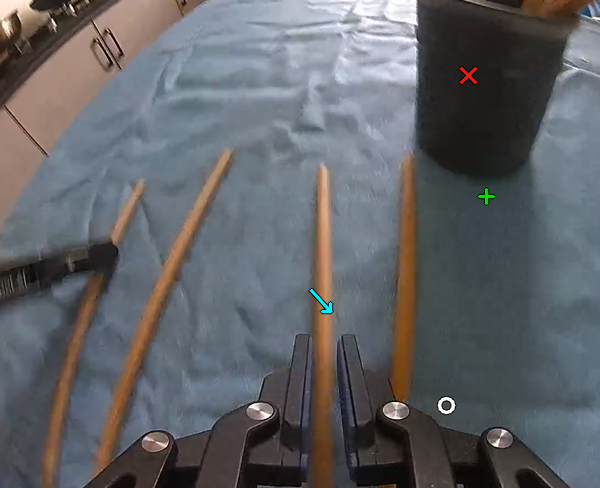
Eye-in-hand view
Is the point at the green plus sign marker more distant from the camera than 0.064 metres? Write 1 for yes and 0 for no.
1
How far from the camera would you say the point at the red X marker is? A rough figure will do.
0.12 metres
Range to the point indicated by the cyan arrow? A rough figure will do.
0.15 metres
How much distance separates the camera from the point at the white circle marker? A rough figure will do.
0.11 metres
